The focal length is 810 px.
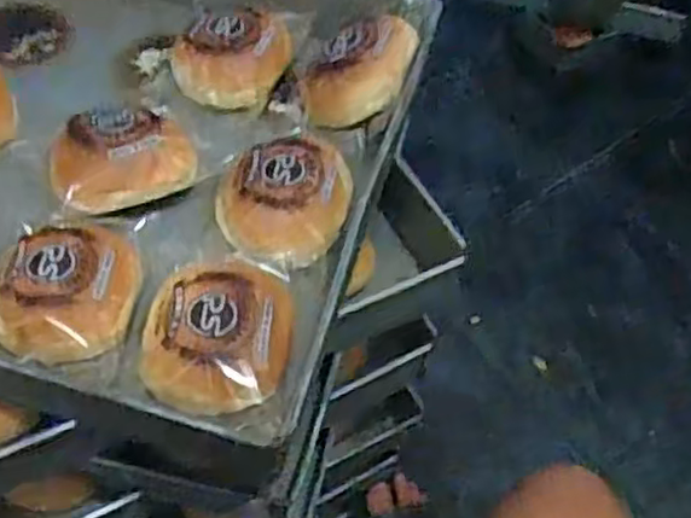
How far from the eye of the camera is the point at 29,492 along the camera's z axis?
0.607 m

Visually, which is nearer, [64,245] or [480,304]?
[64,245]

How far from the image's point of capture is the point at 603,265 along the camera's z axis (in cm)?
128.6

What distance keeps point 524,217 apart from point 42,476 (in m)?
0.946

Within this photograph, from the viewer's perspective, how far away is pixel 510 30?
165.3 centimetres

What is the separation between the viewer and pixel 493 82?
1671 mm

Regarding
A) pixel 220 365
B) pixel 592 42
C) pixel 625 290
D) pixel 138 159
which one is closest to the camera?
pixel 220 365

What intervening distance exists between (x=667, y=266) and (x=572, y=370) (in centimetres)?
24.3

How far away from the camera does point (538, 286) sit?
123.0 cm

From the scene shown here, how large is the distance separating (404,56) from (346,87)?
4.8cm

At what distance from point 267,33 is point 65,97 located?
16.4 cm

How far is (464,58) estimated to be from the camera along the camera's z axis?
1667mm

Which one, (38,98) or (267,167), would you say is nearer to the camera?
(267,167)

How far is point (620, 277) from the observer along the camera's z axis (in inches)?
49.81

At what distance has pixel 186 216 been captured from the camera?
55.4 centimetres

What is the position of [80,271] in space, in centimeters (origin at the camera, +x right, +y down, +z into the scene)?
(-16.1, 0.8, 48.5)

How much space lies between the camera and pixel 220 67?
2.033 ft

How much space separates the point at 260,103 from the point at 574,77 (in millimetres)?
1187

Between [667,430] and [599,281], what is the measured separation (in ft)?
0.883

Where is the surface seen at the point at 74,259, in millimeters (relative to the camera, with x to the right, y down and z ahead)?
(-166, 1, 489)

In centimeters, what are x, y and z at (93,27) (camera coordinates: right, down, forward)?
(-21.4, -19.4, 69.9)

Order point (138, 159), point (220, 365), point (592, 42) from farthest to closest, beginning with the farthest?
point (592, 42)
point (138, 159)
point (220, 365)

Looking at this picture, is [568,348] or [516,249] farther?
[516,249]
